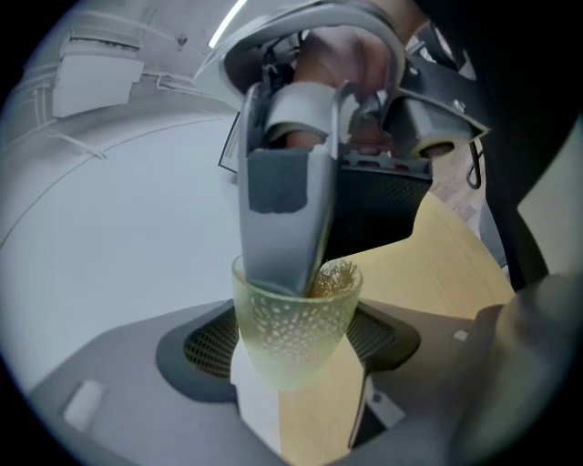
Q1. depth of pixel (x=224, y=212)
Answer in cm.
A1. 70.3 cm

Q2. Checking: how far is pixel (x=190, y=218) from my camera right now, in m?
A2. 0.557 m

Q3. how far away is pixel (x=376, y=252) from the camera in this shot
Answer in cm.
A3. 25.2 cm

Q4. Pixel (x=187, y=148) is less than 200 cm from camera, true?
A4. yes

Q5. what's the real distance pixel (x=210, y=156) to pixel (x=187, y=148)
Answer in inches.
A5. 8.7 in

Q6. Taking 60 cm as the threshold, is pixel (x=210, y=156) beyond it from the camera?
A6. yes

